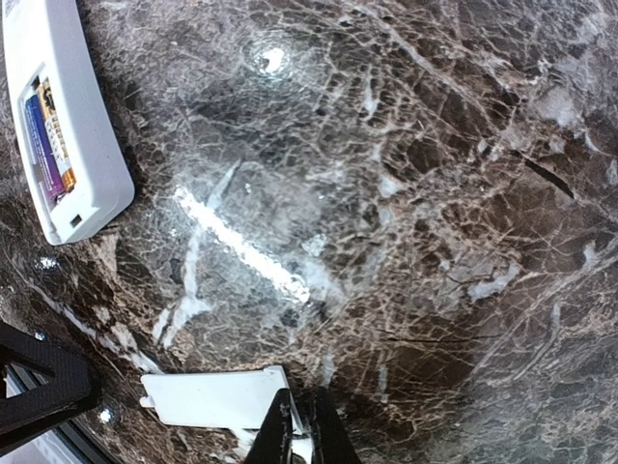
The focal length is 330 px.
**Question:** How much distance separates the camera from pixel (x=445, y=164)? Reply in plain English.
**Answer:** From the viewpoint of this photo, pixel (x=445, y=164) is 74 mm away.

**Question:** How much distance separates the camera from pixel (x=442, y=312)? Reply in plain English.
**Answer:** From the viewpoint of this photo, pixel (x=442, y=312) is 80 mm away.

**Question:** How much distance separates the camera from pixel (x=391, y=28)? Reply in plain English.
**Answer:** From the viewpoint of this photo, pixel (x=391, y=28) is 71 mm away.

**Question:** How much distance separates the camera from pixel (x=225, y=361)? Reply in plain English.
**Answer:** From the viewpoint of this photo, pixel (x=225, y=361) is 102 mm away.

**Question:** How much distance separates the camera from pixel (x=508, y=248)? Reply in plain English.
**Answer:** From the viewpoint of this photo, pixel (x=508, y=248) is 73 mm away.

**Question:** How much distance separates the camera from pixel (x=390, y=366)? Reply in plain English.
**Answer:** From the viewpoint of this photo, pixel (x=390, y=366) is 87 mm away.

